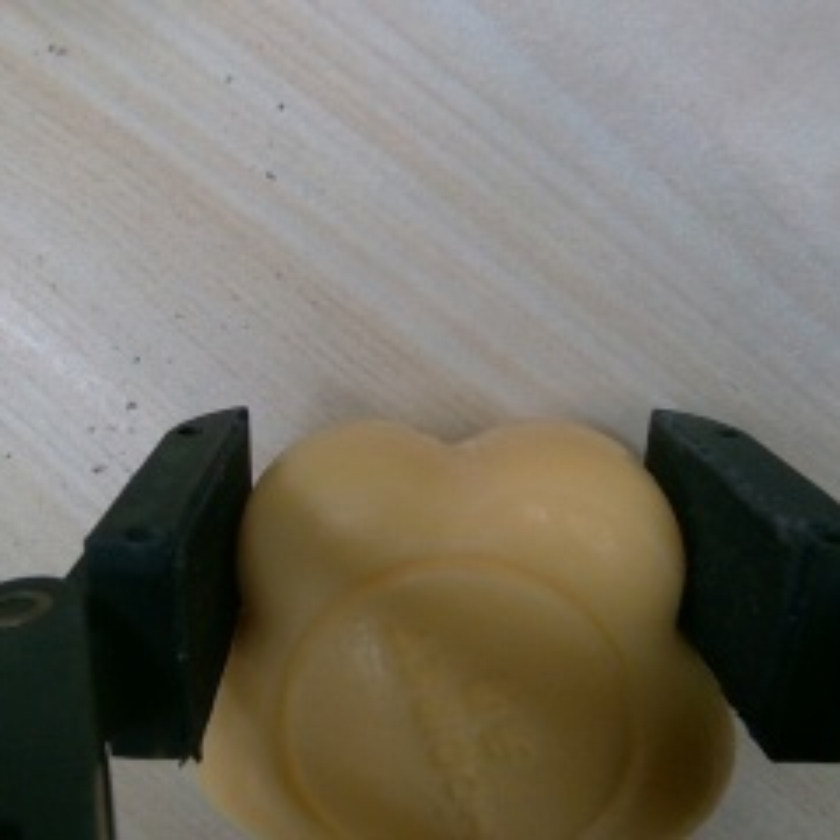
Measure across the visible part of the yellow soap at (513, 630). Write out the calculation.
Real span ~ 4.6 cm
Edge pixels: (239, 630), (677, 630)
Span in pixels = 677 - 239 = 438 px
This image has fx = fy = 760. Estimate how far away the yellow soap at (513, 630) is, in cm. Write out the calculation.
Distance from the camera = focal length * real span / span in pixels = 760 * 4.6 / 438 = 8.0 cm
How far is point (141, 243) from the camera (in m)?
0.121
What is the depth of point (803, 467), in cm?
11.0
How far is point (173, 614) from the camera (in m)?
0.068
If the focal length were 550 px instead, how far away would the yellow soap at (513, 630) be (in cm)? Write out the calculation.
Distance from the camera = focal length * real span / span in pixels = 550 * 4.6 / 438 = 5.8 cm
